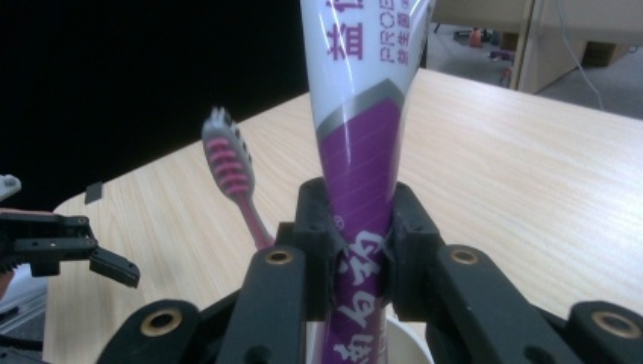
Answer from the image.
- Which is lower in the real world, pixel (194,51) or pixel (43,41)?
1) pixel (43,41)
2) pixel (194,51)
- 2) pixel (194,51)
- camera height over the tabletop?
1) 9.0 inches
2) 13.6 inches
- 1) 9.0 inches
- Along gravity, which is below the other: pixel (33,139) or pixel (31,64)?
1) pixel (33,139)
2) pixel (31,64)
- 1) pixel (33,139)
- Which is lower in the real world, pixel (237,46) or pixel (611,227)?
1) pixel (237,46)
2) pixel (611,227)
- 2) pixel (611,227)
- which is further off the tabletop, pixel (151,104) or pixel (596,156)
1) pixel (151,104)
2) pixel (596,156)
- 1) pixel (151,104)
